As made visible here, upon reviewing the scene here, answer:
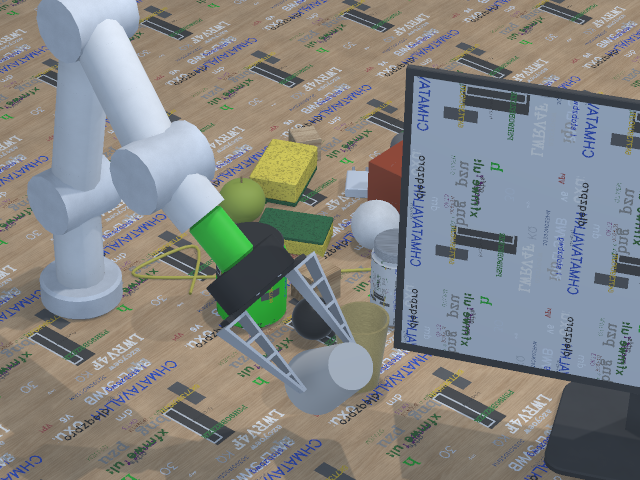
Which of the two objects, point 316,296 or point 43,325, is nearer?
point 316,296

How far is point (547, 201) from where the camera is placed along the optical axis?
2069 mm

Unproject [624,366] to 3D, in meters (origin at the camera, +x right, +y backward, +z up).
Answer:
(0.345, -2.162, -0.143)

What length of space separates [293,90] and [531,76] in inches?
14.44

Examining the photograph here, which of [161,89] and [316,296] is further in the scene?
[161,89]

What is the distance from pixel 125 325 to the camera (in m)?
2.391

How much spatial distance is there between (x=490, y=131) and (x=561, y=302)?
228mm

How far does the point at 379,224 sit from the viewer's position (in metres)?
2.489

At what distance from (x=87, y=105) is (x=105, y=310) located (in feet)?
1.003

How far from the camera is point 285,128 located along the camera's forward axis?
278.3 cm

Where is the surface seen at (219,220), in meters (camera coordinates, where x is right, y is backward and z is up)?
(-0.110, -2.089, 0.021)

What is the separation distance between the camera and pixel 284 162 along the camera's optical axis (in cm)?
263.6

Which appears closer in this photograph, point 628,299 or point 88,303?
point 628,299

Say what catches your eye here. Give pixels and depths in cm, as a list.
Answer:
- sponge (300, 230): 252.0 cm

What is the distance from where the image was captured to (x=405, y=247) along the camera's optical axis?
84.94 inches

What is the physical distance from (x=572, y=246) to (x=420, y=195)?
6.93 inches

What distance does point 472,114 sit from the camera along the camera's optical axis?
2035 mm

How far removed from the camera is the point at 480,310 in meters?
2.176
